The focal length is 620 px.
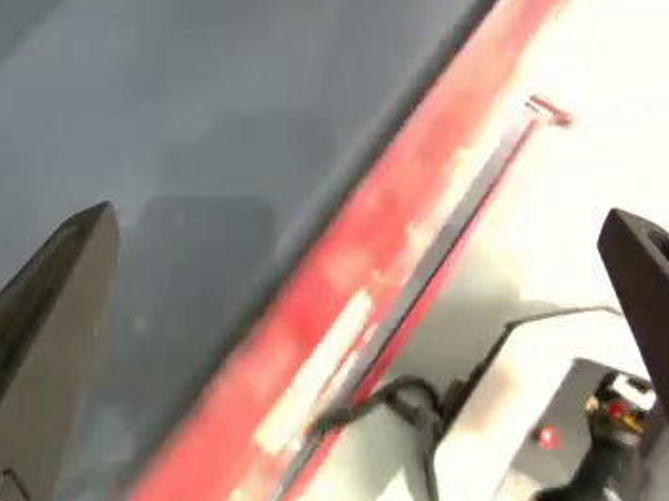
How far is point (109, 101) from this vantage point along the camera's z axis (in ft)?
0.783

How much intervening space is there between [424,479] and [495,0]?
943 millimetres

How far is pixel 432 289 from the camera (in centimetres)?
116.7

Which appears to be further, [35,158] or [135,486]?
[35,158]

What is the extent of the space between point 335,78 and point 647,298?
0.514 feet

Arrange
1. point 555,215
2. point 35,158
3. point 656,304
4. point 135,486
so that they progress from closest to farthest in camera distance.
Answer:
1. point 656,304
2. point 135,486
3. point 35,158
4. point 555,215

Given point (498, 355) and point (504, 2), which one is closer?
point (504, 2)

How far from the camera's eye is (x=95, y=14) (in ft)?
0.823

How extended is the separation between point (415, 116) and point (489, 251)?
1003 millimetres

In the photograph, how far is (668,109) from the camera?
130.7 cm

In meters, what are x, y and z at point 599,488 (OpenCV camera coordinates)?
(0.396, 0.359, 0.939)

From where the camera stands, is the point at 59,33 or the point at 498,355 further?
the point at 498,355

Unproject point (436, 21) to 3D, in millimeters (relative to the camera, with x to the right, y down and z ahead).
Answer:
(39, -89, 244)

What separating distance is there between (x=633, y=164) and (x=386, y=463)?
77.1 cm

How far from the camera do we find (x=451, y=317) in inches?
45.73

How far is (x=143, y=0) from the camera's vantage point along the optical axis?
25.2 centimetres

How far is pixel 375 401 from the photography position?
1048 millimetres

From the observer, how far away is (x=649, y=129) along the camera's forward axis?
50.81 inches

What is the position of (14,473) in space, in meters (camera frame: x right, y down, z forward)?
(-0.042, 0.029, 0.080)

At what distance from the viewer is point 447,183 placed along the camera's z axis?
0.261 m

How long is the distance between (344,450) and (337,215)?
2.953ft

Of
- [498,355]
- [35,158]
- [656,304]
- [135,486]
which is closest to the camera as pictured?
[656,304]

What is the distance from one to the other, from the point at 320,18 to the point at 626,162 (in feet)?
3.879
